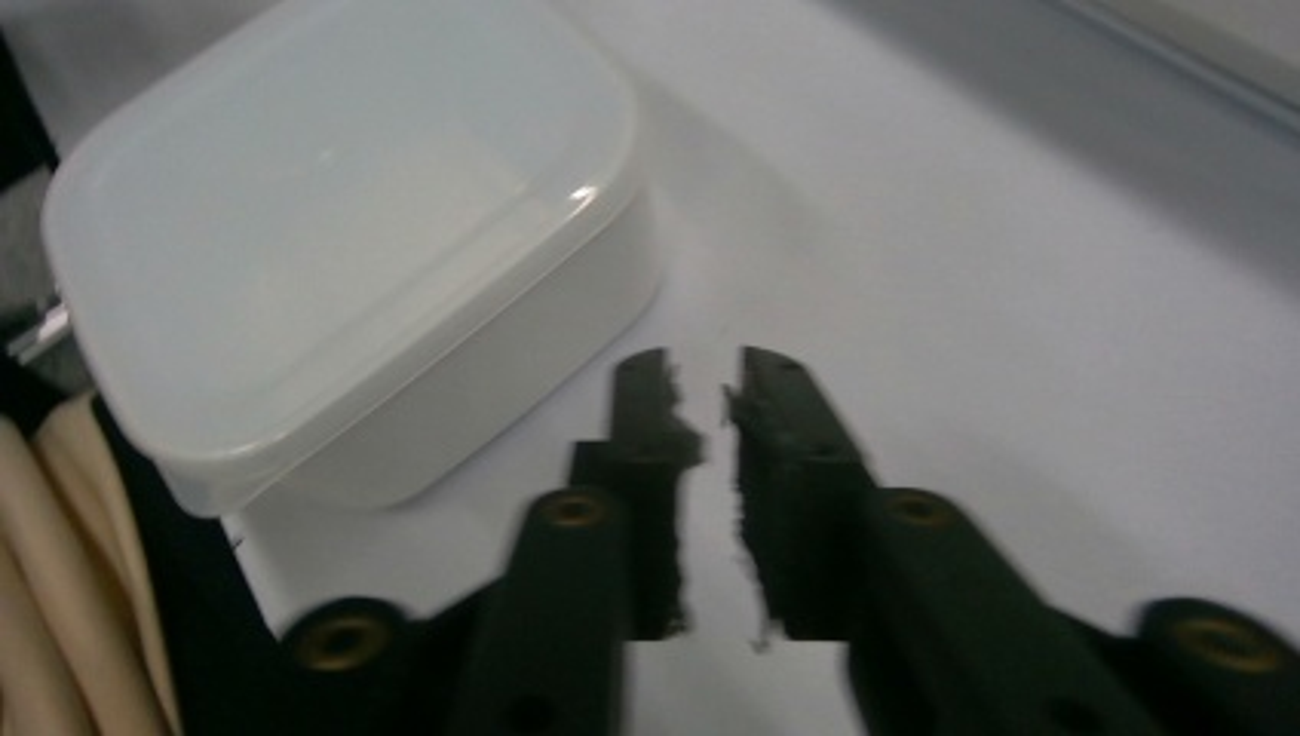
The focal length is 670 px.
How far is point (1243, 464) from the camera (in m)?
0.155
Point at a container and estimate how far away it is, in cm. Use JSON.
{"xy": [335, 231], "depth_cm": 14.0}
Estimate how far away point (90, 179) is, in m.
0.156
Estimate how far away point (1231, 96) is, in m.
0.187
